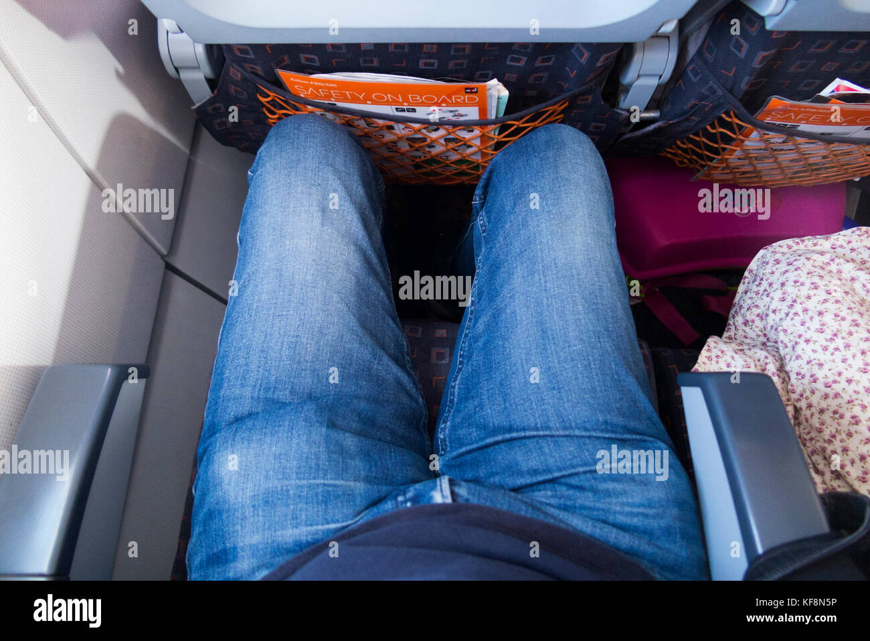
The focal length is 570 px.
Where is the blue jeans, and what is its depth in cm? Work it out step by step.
Location: (361, 384)
Opposite edges: (218, 349), (646, 384)
Apparent span = √((646 - 218)² + (384 - 349)²) = 429 px
Physical span ≈ 42.2 cm
Distance from the camera = focal length × physical span / apparent span = 570 × 42.2 / 429 = 56.1 cm
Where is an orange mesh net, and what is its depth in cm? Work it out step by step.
Location: (423, 139)
Opposite edges: (270, 124), (557, 121)
Apparent span = √((557 - 270)² + (124 - 121)²) = 287 px
Physical span ≈ 34.6 cm
Distance from the camera = focal length × physical span / apparent span = 570 × 34.6 / 287 = 68.7 cm
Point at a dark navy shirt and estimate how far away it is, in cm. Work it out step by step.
Location: (457, 548)
Opposite edges: (272, 571), (652, 577)
Apparent span = √((652 - 272)² + (577 - 571)²) = 380 px
Physical span ≈ 29.6 cm
Distance from the camera = focal length × physical span / apparent span = 570 × 29.6 / 380 = 44.4 cm
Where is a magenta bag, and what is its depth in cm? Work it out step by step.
Location: (704, 229)
Opposite edges: (617, 240), (844, 210)
Apparent span = √((844 - 617)² + (240 - 210)²) = 229 px
Physical span ≈ 35.3 cm
Distance from the camera = focal length × physical span / apparent span = 570 × 35.3 / 229 = 87.9 cm
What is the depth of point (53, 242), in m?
0.536
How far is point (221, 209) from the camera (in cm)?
82.5
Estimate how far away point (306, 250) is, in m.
0.586
